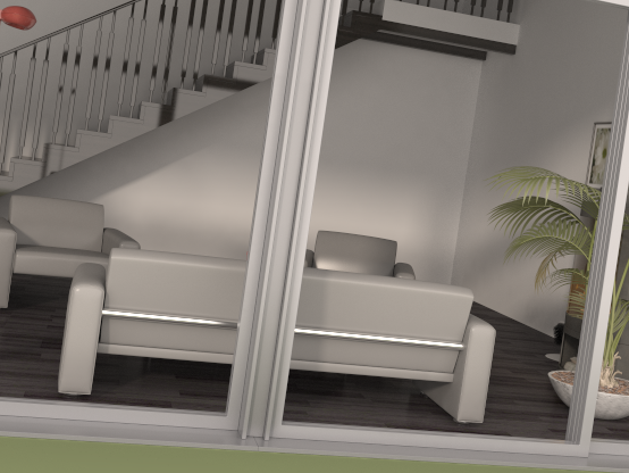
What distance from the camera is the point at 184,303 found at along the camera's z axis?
4.86 meters

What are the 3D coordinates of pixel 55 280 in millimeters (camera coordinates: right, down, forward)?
(-2084, 348, 8370)

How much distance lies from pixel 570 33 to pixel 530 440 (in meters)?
5.51

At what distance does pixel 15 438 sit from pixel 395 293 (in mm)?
1885

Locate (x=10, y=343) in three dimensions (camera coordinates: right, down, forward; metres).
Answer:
(-1.67, 0.59, 5.78)

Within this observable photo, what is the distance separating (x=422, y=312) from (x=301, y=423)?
93 cm

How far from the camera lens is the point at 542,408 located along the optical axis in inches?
229

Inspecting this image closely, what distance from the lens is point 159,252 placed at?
480cm

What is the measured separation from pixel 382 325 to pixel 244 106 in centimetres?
633

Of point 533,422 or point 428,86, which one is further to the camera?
point 428,86

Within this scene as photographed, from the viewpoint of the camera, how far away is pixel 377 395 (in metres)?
5.64

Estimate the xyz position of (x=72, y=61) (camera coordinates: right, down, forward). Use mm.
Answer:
(-2499, -1810, 10631)

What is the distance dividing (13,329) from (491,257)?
5.67m

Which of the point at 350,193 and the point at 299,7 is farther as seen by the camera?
the point at 350,193

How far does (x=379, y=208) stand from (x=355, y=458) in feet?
23.6

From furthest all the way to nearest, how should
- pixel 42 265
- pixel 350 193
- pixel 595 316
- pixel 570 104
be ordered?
1. pixel 350 193
2. pixel 570 104
3. pixel 42 265
4. pixel 595 316

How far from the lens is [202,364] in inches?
231

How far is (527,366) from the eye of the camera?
283 inches

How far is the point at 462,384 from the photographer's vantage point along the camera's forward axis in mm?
5116

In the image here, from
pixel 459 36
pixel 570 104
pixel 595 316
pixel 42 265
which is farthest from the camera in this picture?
pixel 459 36

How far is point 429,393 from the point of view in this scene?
558cm

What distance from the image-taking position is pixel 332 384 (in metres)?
5.76

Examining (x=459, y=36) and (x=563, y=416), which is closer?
(x=563, y=416)
